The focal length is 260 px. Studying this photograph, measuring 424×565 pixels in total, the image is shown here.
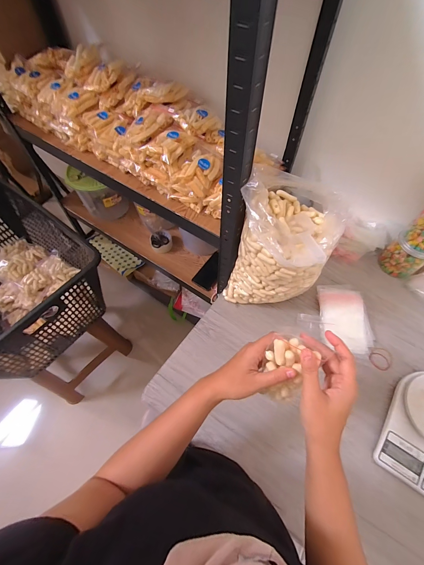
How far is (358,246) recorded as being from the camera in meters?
0.710

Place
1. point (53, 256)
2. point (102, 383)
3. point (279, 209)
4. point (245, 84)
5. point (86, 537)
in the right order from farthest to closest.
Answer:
1. point (102, 383)
2. point (53, 256)
3. point (279, 209)
4. point (245, 84)
5. point (86, 537)

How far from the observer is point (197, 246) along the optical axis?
3.636ft

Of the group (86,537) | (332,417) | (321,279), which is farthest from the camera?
(321,279)

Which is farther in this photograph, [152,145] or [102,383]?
[102,383]

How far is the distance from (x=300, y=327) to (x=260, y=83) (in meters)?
0.486

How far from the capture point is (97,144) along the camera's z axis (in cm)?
75.2

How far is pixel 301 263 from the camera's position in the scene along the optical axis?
46.8 centimetres

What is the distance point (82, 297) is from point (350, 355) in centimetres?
69.8

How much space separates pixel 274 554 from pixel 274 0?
0.554 m

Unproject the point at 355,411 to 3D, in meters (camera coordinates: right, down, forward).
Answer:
(0.304, 0.274, 0.554)

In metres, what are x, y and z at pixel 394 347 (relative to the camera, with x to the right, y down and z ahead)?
(0.430, 0.152, 0.615)

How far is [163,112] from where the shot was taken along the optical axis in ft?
2.214

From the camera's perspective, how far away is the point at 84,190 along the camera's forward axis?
1.117 metres

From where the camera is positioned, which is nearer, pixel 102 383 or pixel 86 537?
pixel 86 537

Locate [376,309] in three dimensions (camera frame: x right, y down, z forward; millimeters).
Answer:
(410, 68, 653)

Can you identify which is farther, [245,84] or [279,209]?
[279,209]

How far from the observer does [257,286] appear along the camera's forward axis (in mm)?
569

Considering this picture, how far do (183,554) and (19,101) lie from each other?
123.0 centimetres

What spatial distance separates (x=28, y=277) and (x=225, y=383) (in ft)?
2.821

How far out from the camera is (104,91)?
0.720 metres

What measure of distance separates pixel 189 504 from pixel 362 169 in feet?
2.527

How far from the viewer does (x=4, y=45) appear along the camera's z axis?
0.884 m
